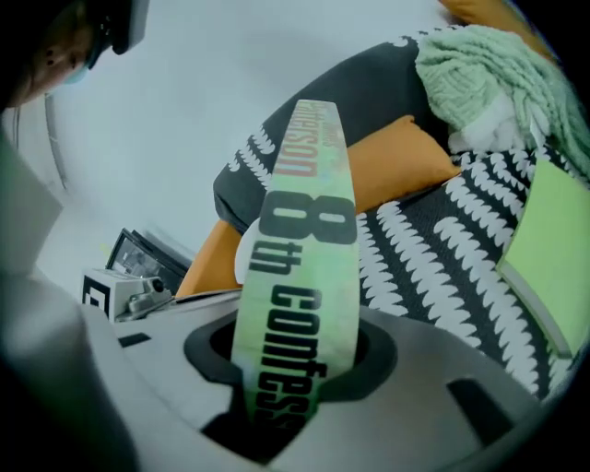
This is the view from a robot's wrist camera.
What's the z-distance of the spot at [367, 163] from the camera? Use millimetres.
214 mm

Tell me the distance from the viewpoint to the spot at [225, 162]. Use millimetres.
468 mm

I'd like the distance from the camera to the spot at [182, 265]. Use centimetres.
107.1 cm

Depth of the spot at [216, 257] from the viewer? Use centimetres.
41.4 cm

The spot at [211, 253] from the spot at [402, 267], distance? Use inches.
19.1 in

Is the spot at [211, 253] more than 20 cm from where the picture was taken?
yes

